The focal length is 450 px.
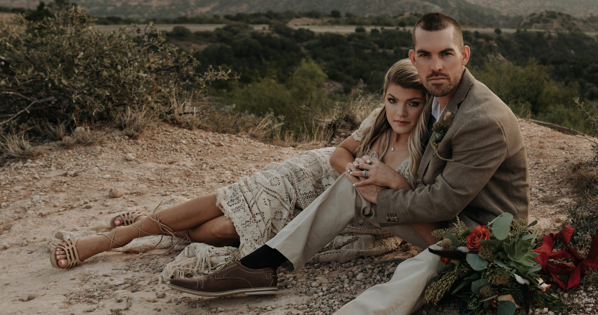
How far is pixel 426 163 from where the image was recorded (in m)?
2.50

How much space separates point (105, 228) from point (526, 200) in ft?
10.0

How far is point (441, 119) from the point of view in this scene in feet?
7.86

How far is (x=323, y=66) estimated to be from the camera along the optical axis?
18.5 metres

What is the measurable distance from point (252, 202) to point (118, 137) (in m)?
3.13

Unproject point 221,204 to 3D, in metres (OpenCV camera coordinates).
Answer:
(-0.52, 0.31, 3.06)

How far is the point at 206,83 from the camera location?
7756mm

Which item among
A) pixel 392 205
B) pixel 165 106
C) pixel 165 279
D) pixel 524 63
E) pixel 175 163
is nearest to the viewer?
pixel 392 205

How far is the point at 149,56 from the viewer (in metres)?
6.23

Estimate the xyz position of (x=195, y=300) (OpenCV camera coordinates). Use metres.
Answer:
(-0.62, 0.85, 2.74)

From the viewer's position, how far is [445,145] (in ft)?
7.70

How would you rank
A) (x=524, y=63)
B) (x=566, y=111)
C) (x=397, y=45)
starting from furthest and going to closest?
(x=397, y=45) → (x=524, y=63) → (x=566, y=111)

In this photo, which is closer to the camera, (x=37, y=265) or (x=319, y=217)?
(x=319, y=217)

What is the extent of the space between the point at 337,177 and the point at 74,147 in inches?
138

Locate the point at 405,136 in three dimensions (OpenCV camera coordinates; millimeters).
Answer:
(695, -136, 2886)

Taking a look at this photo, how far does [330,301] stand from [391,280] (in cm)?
46

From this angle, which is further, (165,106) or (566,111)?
(566,111)

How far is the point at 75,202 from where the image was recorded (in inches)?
170

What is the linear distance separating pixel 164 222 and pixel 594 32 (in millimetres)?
53453

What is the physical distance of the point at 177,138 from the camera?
5692 millimetres

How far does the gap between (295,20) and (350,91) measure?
20752 mm

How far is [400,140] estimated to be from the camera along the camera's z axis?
9.58 feet

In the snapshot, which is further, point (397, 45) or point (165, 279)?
point (397, 45)
